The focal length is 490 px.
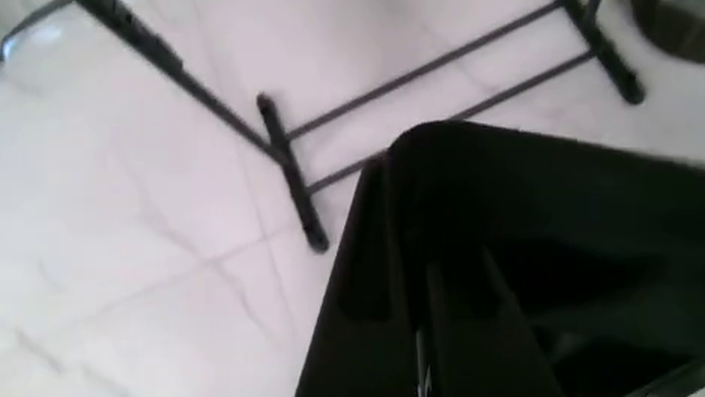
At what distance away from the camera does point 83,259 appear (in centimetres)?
116.7

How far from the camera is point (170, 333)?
1075 millimetres

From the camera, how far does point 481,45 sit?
1.082m

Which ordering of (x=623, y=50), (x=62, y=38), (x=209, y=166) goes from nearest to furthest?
(x=623, y=50)
(x=209, y=166)
(x=62, y=38)

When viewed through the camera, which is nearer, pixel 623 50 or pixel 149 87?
pixel 623 50

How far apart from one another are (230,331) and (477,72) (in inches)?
30.52

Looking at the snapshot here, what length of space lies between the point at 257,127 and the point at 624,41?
0.831m

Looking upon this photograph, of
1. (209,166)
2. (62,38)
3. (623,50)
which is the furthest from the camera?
(62,38)

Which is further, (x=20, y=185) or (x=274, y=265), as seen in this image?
(x=20, y=185)

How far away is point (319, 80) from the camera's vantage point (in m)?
1.155

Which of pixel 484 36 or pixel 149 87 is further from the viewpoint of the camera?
pixel 149 87

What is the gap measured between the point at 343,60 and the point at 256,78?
222 millimetres

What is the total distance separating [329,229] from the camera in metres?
1.055

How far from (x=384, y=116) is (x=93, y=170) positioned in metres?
0.740

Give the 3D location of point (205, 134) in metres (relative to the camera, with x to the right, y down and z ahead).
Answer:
(-0.357, -0.156, 1.183)

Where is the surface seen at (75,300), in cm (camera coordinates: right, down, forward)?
(-64.2, 23.5, 114.3)

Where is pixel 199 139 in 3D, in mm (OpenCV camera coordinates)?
(-371, -145, 1184)

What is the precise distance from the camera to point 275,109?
114.9 centimetres

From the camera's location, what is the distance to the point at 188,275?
110.1 cm

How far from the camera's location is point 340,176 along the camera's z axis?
107.6 centimetres

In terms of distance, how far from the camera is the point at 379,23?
1.159 meters

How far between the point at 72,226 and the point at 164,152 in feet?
0.941

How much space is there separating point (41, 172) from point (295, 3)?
0.785 m
